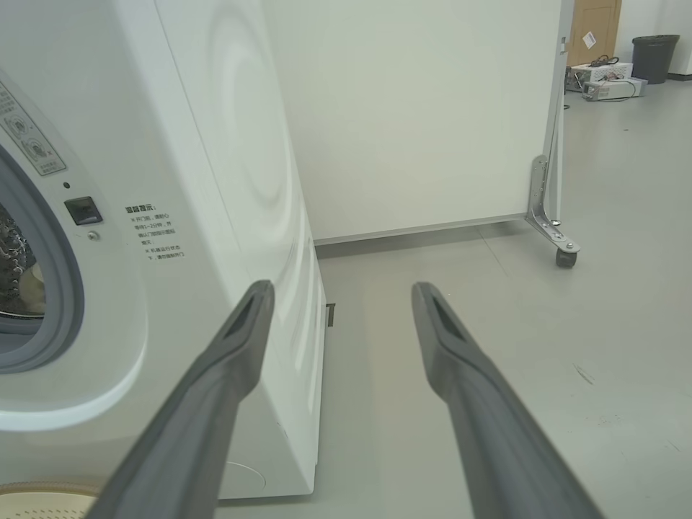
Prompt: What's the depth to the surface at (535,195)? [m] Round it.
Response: 0.94 metres

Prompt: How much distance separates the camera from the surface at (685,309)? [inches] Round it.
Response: 28 inches

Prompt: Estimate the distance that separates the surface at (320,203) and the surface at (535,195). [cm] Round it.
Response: 55 centimetres

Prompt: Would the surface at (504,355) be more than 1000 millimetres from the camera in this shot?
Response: no

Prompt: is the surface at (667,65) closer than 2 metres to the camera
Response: no

